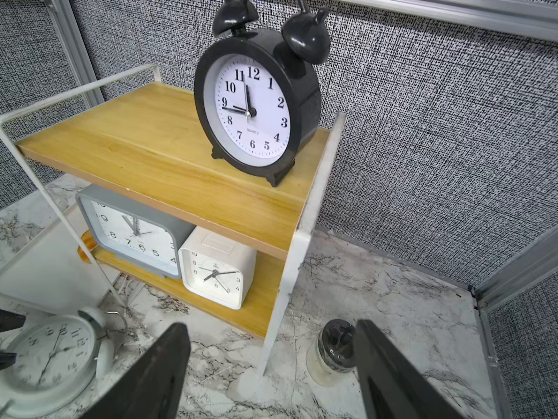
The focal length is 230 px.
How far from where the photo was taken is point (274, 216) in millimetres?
194

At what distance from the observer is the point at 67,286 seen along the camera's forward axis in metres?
0.455

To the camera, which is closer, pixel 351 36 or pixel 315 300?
pixel 351 36

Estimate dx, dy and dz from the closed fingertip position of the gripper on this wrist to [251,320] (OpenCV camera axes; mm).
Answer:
(-34, 86, 210)

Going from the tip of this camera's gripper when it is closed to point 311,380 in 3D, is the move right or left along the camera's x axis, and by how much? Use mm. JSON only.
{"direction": "right", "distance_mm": 58}

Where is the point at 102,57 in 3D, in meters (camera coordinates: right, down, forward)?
(-0.511, -0.409, 0.650)

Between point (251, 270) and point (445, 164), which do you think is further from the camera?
point (445, 164)

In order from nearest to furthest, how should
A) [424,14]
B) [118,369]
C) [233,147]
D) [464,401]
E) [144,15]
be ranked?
[233,147] < [424,14] < [118,369] < [464,401] < [144,15]

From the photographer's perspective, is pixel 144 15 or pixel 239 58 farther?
pixel 144 15

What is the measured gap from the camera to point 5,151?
587 millimetres

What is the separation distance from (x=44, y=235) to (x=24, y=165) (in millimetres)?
418

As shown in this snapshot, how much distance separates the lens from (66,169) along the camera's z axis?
216 mm

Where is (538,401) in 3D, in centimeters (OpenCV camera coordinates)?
(46.0, 31.7, 43.9)

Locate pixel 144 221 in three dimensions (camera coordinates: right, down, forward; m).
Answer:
(-0.155, 0.012, 0.265)

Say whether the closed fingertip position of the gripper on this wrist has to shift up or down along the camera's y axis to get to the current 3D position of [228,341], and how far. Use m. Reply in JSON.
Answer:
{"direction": "down", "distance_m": 0.179}

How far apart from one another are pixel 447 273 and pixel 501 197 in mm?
227

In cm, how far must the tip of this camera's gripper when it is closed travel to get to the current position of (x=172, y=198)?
14.1

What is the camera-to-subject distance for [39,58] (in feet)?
1.911

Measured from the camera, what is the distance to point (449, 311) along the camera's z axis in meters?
0.540

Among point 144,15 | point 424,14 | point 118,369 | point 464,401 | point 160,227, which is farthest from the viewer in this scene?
point 144,15

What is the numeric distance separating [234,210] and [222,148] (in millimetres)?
64

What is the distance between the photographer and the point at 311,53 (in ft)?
0.521

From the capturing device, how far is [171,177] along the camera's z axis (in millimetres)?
208

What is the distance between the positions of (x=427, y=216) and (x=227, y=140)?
0.527m

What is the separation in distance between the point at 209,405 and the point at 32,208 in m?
0.619

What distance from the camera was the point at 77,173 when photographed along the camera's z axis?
0.214 metres

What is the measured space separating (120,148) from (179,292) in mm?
186
